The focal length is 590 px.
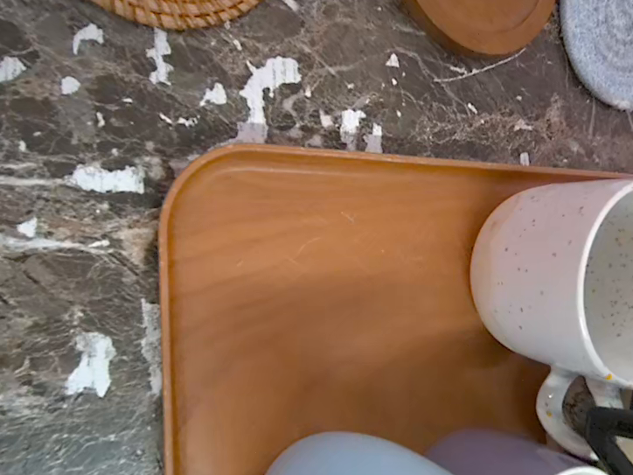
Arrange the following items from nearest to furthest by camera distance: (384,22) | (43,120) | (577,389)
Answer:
(43,120) → (577,389) → (384,22)

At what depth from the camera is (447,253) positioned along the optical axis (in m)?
0.306

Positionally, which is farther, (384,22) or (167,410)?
(384,22)

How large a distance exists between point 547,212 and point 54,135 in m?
0.199

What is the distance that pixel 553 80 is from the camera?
0.333 m

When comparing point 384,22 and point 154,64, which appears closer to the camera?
point 154,64

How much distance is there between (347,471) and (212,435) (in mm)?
73

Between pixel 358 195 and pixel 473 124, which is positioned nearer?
pixel 358 195

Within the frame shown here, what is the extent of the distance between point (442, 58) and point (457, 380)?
0.529 ft

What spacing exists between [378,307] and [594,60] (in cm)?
19.7

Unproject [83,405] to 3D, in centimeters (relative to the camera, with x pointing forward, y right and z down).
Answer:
(25.5, -8.5, 6.1)

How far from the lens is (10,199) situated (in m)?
0.248

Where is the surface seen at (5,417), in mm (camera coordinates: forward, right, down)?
(248, -107, 62)

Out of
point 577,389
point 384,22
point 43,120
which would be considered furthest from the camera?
point 384,22

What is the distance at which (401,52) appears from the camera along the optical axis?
0.299 m

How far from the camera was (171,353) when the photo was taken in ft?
0.850

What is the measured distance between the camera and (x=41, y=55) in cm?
25.0

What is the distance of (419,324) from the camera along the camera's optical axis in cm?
30.1

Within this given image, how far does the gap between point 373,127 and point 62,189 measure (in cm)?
13.1

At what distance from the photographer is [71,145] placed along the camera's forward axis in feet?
0.831

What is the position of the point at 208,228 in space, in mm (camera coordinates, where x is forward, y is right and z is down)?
(266, -41, -3)

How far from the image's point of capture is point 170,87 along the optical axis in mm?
264

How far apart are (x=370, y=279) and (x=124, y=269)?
10.4cm
